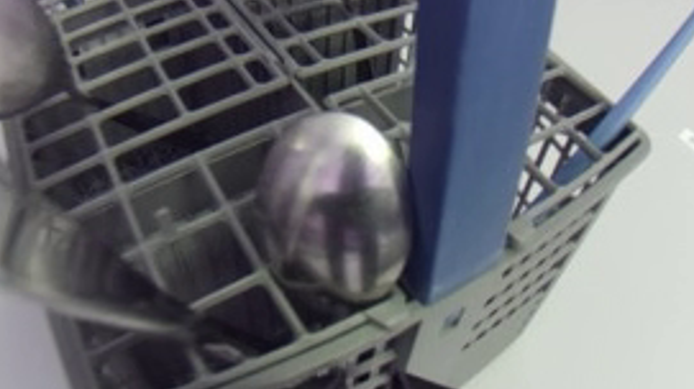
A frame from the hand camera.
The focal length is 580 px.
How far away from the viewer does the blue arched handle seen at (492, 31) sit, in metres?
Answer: 0.076 m
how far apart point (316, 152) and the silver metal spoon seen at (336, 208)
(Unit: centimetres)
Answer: 1.0 cm
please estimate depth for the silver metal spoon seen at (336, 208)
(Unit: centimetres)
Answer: 9.7 cm
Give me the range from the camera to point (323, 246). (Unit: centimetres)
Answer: 9.9 cm
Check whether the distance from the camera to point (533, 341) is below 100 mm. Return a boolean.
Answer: false
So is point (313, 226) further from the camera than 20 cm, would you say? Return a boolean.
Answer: false
